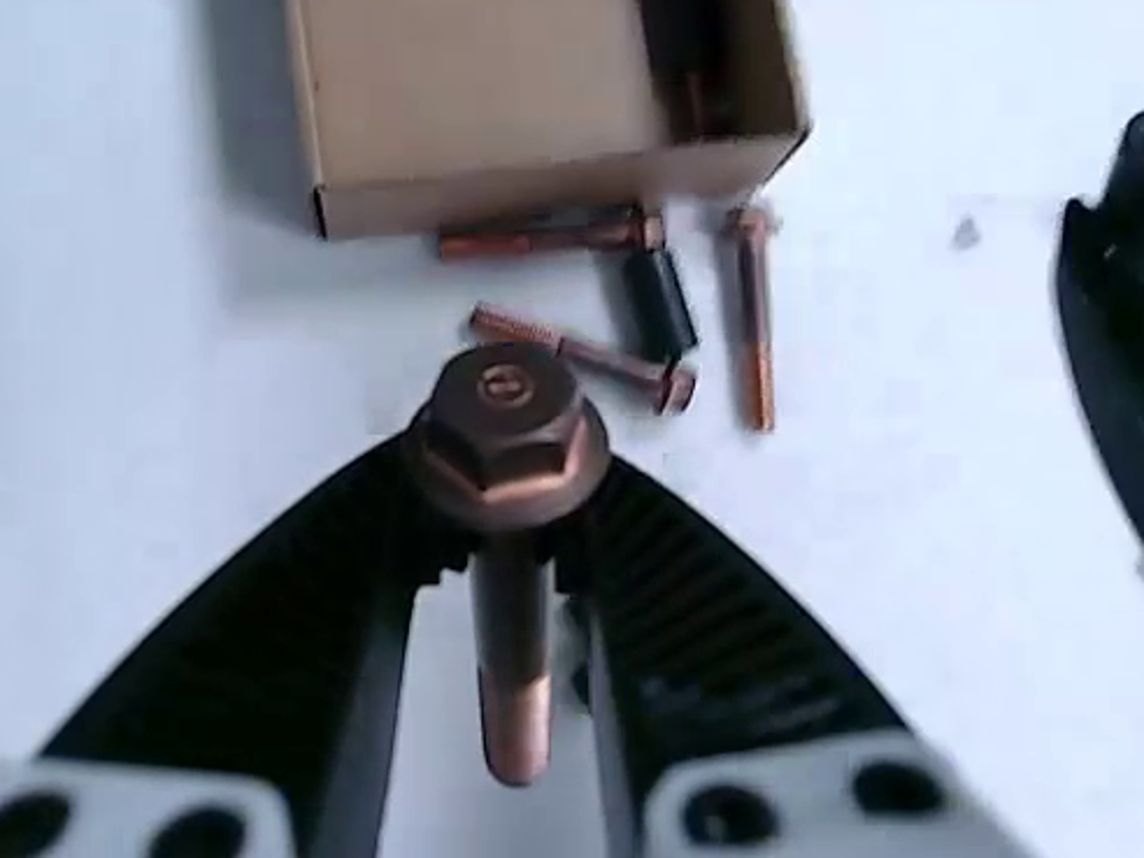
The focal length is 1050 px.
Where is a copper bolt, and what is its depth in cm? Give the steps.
Position in the image: (661, 384)
Edge pixels: (469, 328), (692, 396)
Size in pixels = sqrt((692 - 469)^2 + (396 - 328)^2) = 233 px
Physical size: about 7.7 cm
Depth = focal length * physical size / size in pixels = 1050 * 7.7 / 233 = 34.7 cm
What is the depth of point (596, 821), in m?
0.311
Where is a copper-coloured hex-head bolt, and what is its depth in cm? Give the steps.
Position in the image: (749, 224)
Edge pixels: (752, 205), (752, 429)
Size in pixels = 429 - 205 = 224 px
Physical size: about 7.7 cm
Depth = focal length * physical size / size in pixels = 1050 * 7.7 / 224 = 36.1 cm
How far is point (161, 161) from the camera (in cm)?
35.3
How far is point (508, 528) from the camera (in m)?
0.116
